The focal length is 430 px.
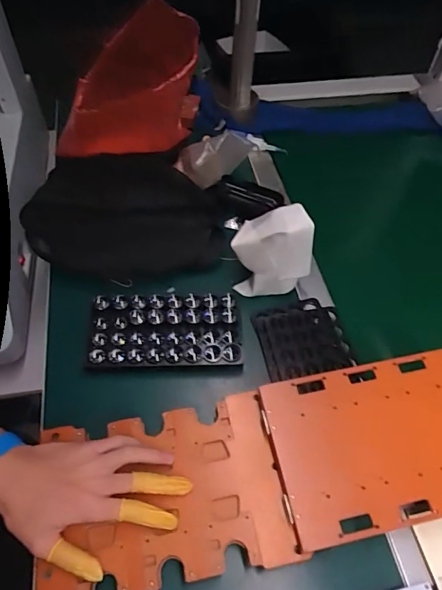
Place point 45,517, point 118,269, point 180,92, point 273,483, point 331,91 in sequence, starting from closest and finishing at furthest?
point 45,517, point 273,483, point 118,269, point 180,92, point 331,91

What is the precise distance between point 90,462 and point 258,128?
678 mm

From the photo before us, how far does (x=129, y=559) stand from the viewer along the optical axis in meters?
0.393

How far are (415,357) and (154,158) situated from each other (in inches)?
19.39

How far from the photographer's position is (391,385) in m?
0.472

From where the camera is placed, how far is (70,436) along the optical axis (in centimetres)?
45.6

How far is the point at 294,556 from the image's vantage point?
1.315 ft

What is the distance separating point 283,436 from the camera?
443 mm

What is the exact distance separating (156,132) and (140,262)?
11.75 inches

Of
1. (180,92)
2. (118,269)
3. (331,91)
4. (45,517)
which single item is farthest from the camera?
(331,91)

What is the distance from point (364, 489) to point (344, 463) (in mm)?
29

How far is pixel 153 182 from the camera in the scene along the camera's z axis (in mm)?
686

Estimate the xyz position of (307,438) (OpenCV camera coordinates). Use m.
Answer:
(0.089, 0.148, 0.443)

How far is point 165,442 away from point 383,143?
0.735 metres

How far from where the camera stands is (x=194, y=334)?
54.5 centimetres

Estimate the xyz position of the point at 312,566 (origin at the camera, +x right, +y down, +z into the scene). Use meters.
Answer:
(0.090, 0.269, 0.426)

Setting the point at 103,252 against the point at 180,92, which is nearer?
the point at 103,252

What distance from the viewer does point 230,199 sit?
693 mm

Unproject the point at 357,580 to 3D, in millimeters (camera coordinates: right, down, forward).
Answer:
(131, 275, 415)

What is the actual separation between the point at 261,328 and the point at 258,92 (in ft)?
1.839

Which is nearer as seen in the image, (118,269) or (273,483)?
(273,483)

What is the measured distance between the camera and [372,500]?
41.2 centimetres

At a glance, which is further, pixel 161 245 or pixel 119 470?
pixel 161 245
